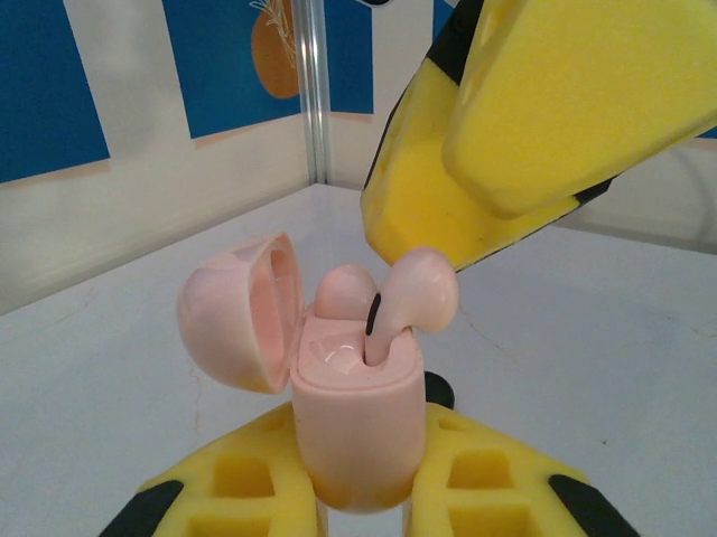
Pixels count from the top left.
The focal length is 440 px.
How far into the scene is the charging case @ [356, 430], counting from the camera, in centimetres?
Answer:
5.9 centimetres
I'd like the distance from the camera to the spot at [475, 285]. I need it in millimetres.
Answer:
489 millimetres
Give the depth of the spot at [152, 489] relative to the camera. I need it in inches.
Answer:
2.4 inches
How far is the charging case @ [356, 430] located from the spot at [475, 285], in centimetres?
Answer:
44.9 centimetres
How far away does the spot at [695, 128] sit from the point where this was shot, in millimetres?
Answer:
55 millimetres
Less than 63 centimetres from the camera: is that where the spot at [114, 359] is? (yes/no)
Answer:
yes
